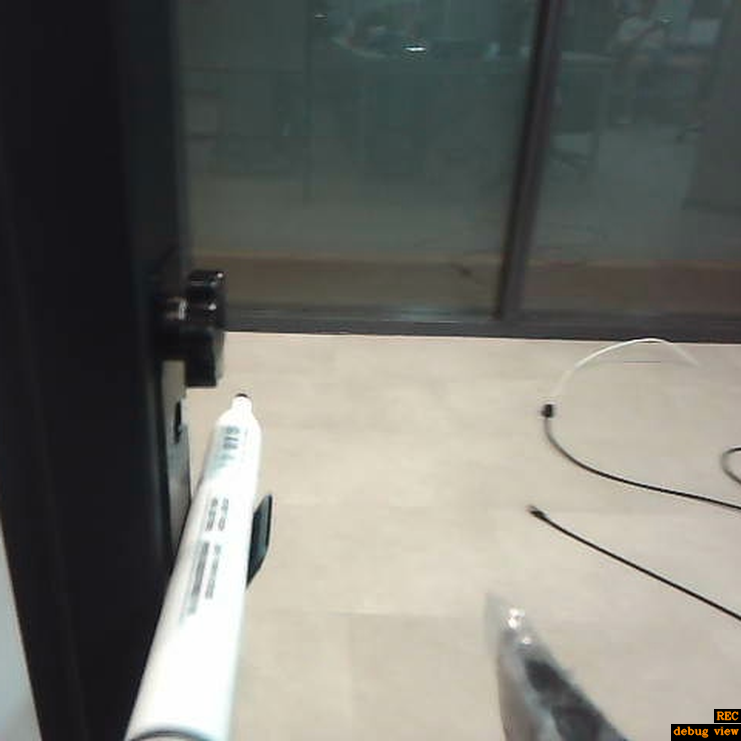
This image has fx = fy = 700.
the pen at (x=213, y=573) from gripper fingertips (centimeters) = 3.7
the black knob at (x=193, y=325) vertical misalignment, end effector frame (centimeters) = up 2.4
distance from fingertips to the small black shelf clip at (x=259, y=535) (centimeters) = 5.7
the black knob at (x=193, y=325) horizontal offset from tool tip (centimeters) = left 0.8
